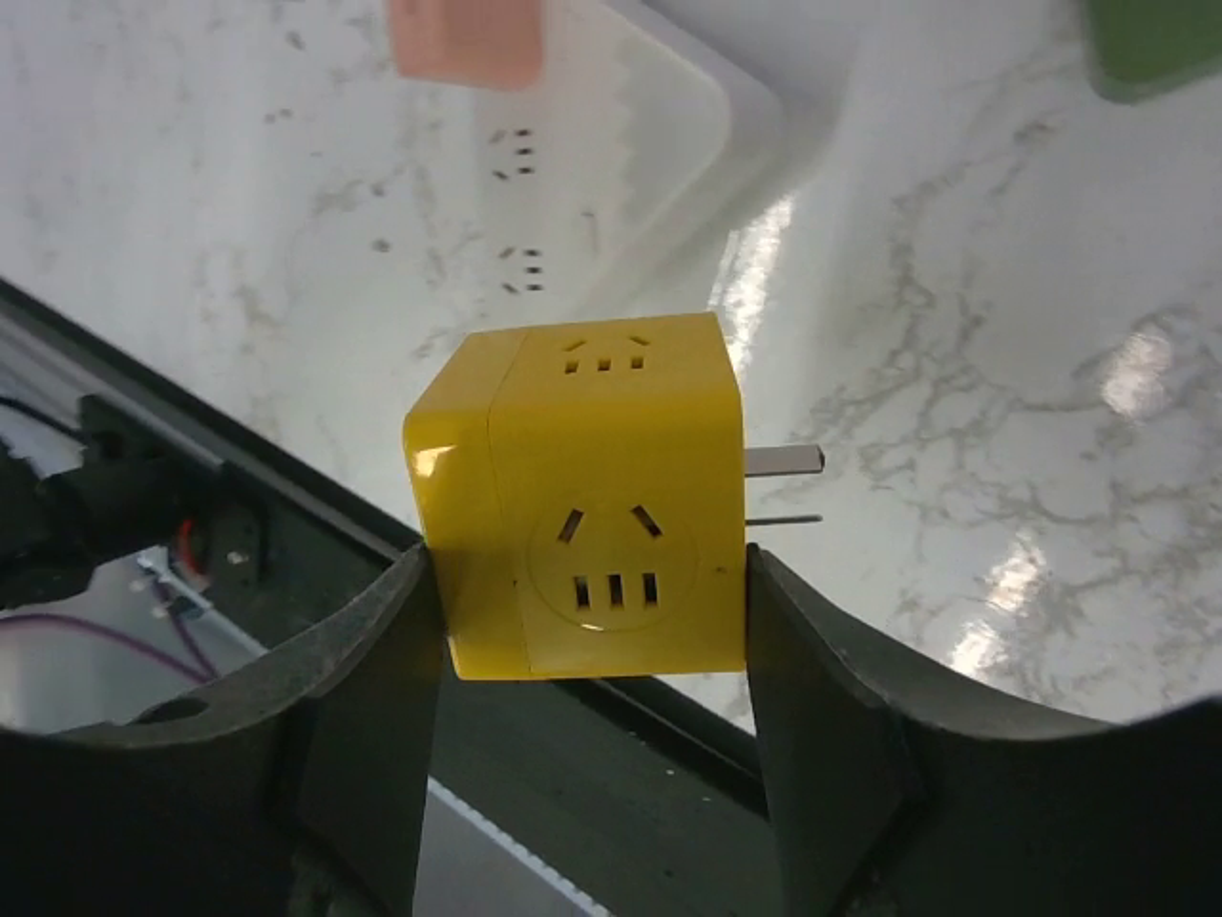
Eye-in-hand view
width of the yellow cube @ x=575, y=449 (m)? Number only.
0.06
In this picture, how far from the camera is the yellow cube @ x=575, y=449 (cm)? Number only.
13
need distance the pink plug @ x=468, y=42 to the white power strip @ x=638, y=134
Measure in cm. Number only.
6
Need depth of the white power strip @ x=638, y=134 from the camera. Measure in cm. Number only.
23
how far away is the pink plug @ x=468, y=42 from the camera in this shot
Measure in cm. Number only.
23
